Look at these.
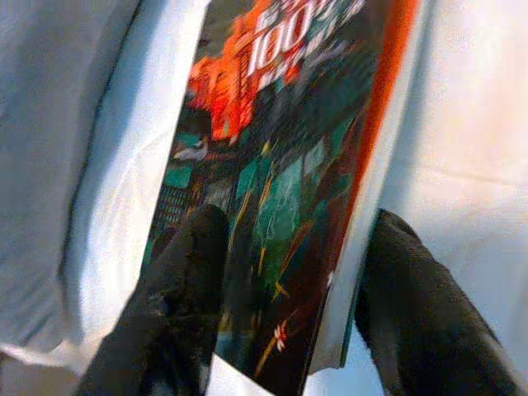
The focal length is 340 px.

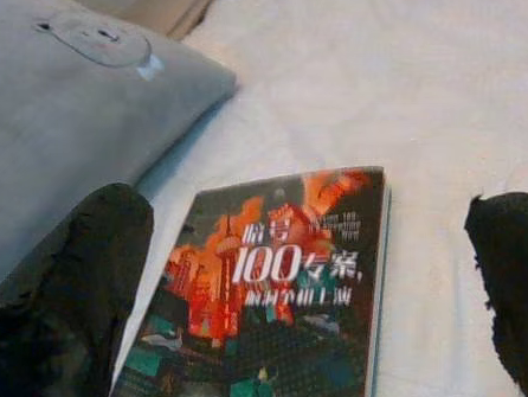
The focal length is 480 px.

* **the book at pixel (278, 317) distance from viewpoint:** 26.3 centimeters
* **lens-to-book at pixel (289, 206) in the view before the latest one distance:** 10.6 centimeters
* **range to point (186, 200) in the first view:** 18.3 centimeters
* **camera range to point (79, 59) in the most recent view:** 35.6 centimeters
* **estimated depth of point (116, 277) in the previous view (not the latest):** 22.2 centimeters
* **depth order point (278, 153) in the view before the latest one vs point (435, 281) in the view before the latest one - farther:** point (278, 153) in the view before the latest one
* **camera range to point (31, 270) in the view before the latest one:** 21.9 centimeters
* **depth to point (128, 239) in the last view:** 9.1 centimeters
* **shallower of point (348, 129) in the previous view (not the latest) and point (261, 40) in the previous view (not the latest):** point (348, 129) in the previous view (not the latest)
